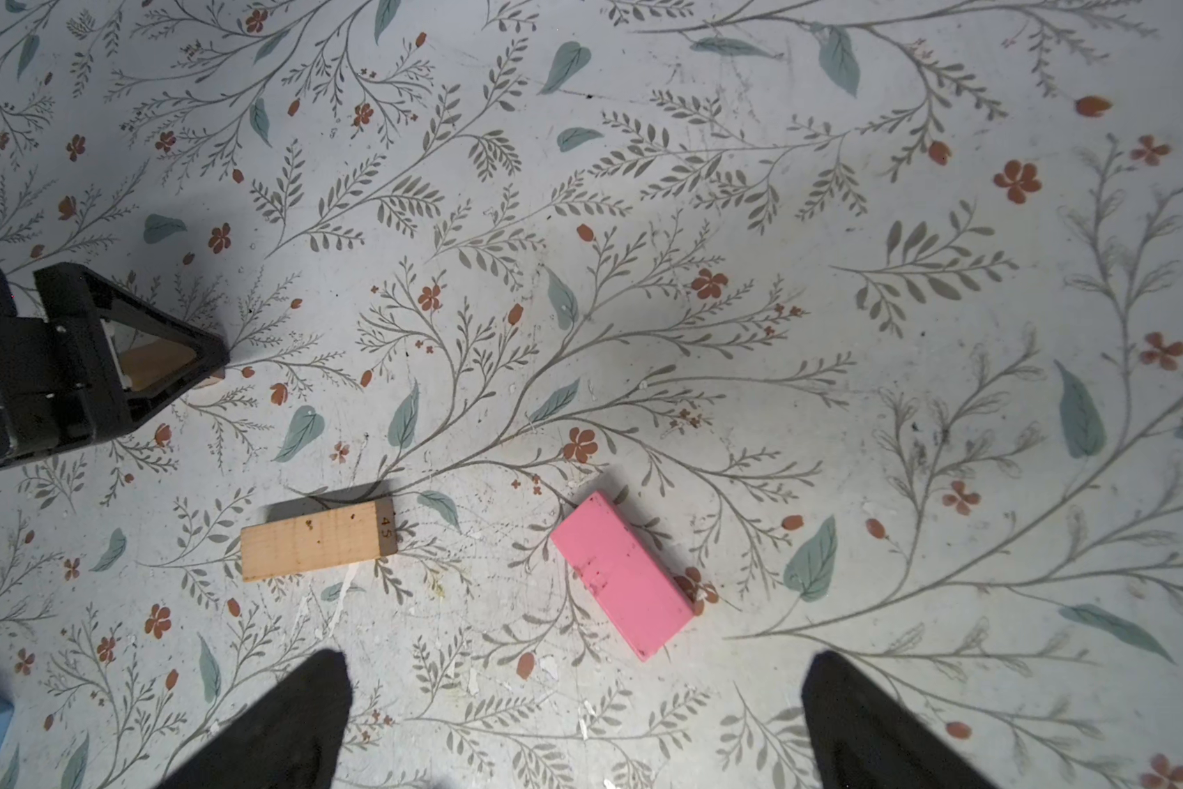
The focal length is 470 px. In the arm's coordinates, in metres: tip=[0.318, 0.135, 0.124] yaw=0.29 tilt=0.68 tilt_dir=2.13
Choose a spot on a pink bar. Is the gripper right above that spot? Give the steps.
Pink bar: pixel (640, 600)
Spot straight below the gripper: (625, 587)
Gap right in the picture ≈ 0.006 m
Gap up in the picture ≈ -0.004 m
Picture right, in the arm's axes = (cos(yaw), sin(yaw)) = (cos(0.29), sin(0.29)) = (0.958, 0.286)
Picture up, in the arm's axes = (-sin(yaw), cos(yaw)) = (-0.286, 0.958)
Move = gap right × picture right + gap up × picture up = 0.006 × (0.958, 0.286) + (-0.004) × (-0.286, 0.958) = (0.007, -0.002) m
Goal = tip + move = (0.318, 0.135) + (0.007, -0.002) = (0.325, 0.133) m
Distance to move = √(0.007² + (-0.002)²) = 0.007 m
Lined up (within 0.02 m)? 0.007 < 0.02, so yes
